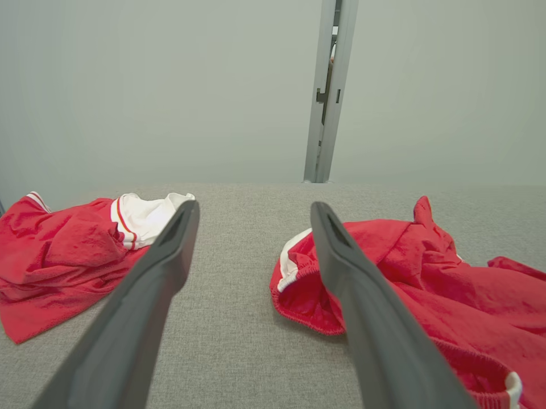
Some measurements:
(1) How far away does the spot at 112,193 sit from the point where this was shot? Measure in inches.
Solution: 18.4
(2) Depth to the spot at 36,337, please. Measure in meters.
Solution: 0.220
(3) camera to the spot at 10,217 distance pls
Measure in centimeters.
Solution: 31.4
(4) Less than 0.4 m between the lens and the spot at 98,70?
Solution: No.
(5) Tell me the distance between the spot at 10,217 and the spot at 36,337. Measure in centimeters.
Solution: 18.7
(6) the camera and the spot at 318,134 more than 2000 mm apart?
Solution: No.
